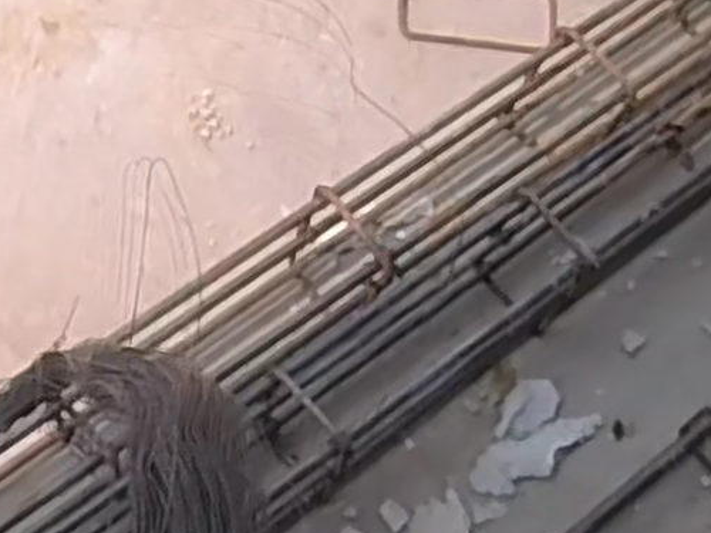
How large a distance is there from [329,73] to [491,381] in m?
0.349

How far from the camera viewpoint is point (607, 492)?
2.910 ft

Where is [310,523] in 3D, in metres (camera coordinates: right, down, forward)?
(-0.036, 0.206, 0.850)

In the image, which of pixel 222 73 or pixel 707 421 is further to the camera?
pixel 222 73

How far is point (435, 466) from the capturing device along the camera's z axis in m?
0.887

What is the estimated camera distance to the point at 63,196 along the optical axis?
965mm

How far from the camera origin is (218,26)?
3.540 ft

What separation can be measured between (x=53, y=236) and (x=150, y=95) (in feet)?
0.579

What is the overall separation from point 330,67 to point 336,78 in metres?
0.015

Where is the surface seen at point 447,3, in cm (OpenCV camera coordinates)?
(9.3, -27.1, 112.6)

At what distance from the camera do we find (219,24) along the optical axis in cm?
108.0

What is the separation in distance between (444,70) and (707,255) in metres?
0.305

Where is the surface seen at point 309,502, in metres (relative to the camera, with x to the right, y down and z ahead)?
(-0.038, 0.189, 0.853)

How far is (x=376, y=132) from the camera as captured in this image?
3.422 feet

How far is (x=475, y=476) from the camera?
2.905 ft

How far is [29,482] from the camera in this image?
69.4 cm

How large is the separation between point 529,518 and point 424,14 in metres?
0.525

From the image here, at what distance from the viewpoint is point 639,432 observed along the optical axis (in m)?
0.919

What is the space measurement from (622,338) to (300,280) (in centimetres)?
28.9
